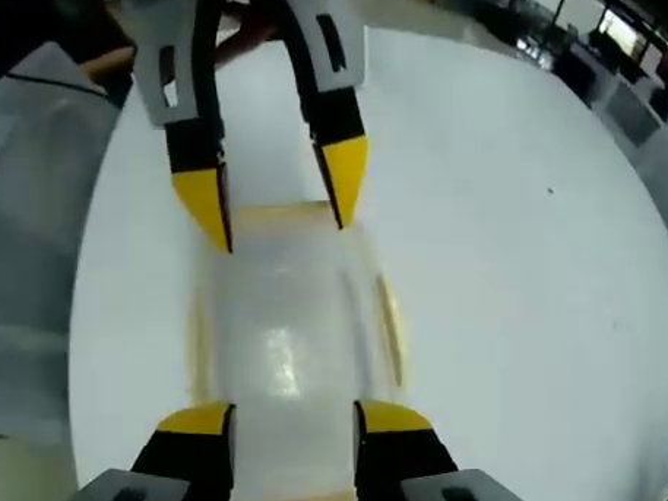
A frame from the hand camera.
The distance between the lens and the spot at (322, 44) is 10.5 cm.
The camera sees the spot at (433, 86) at a depth of 45.0 cm.
From the camera's viewpoint, the closer of the spot at (241, 119) and the spot at (310, 228) is the spot at (310, 228).
The estimated distance from the spot at (110, 216) to the spot at (310, 228) is 20.4 cm.
